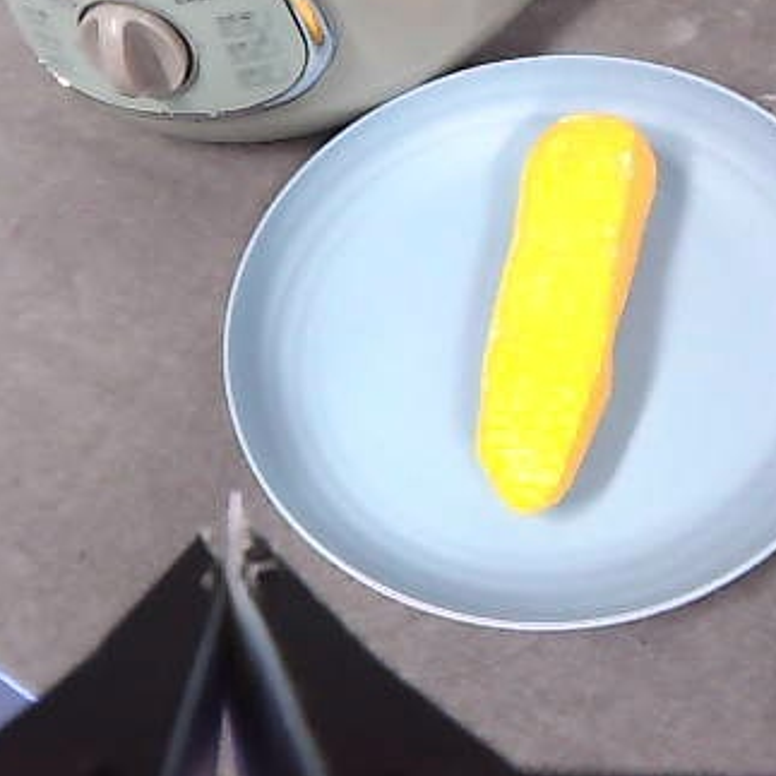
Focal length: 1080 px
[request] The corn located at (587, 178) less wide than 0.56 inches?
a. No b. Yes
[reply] a.
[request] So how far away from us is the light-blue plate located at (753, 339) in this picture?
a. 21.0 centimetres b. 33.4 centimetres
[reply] b.
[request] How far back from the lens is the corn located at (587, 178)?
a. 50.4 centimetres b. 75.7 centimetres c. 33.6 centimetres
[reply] c.
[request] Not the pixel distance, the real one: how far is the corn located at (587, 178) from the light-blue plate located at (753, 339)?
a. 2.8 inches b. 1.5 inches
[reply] a.
